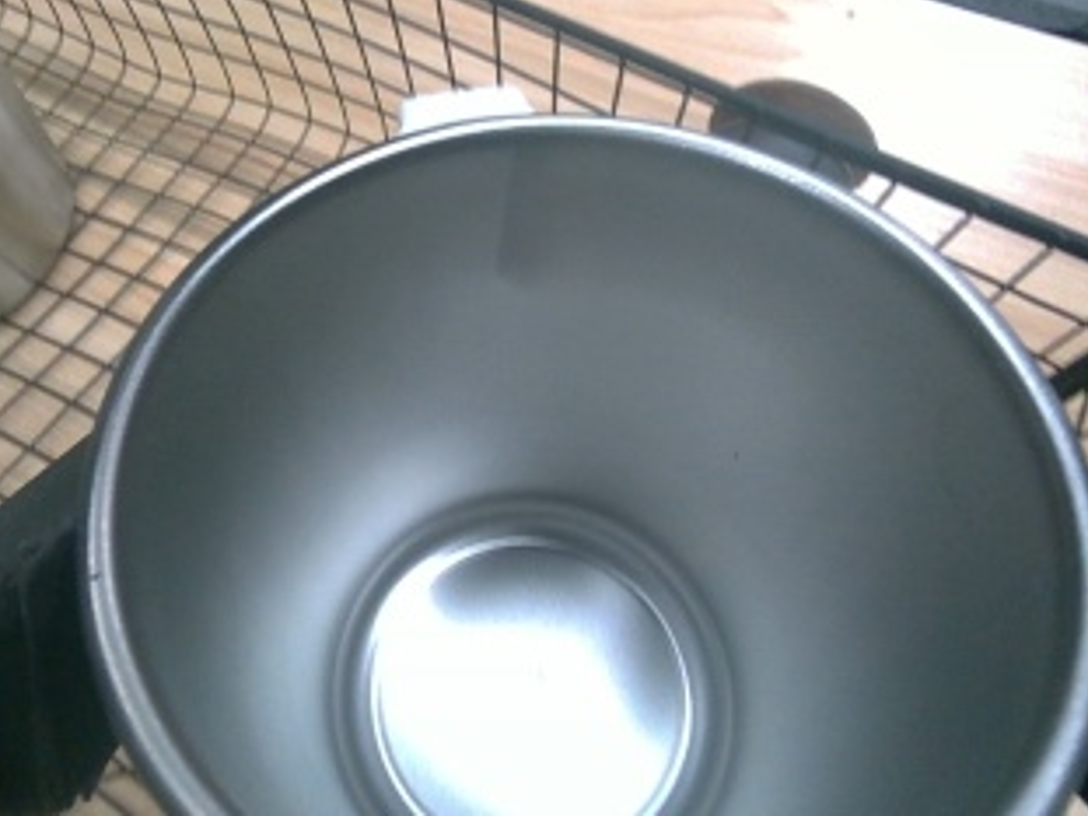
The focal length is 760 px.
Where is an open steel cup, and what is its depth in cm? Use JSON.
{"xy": [596, 485], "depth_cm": 11.5}
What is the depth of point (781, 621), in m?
0.10
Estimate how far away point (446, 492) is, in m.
0.12
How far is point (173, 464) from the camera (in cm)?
7.4
